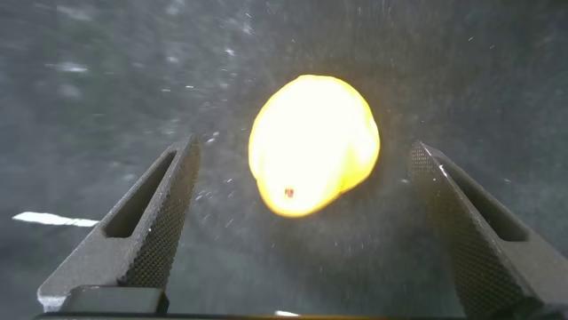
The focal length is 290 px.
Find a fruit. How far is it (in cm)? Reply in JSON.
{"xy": [312, 147], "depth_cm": 12.5}
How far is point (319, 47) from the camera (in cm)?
17.5
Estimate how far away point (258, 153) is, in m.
0.133
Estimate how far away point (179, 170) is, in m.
0.105
